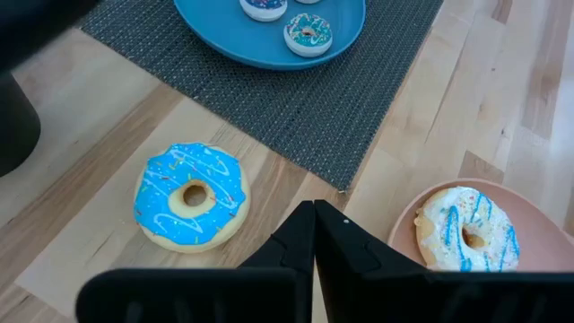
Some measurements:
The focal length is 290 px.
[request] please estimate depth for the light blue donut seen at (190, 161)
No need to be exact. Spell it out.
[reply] Nine inches
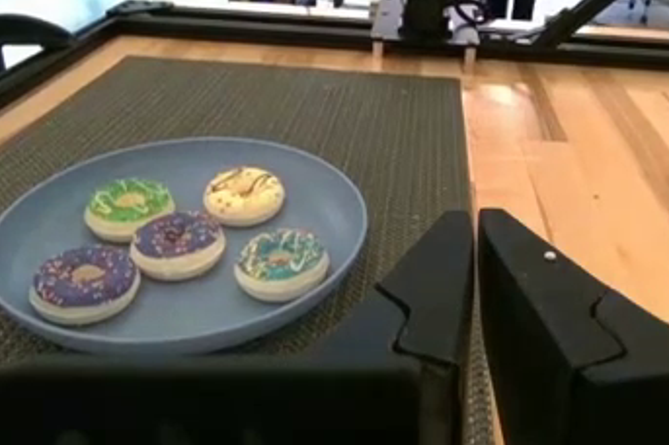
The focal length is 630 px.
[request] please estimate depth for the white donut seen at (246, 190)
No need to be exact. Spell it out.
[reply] Sixteen inches
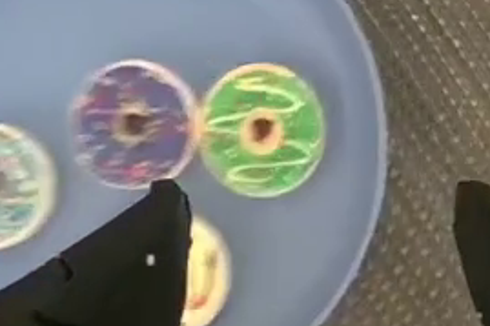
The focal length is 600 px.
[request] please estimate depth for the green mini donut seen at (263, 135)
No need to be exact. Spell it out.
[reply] Eight inches
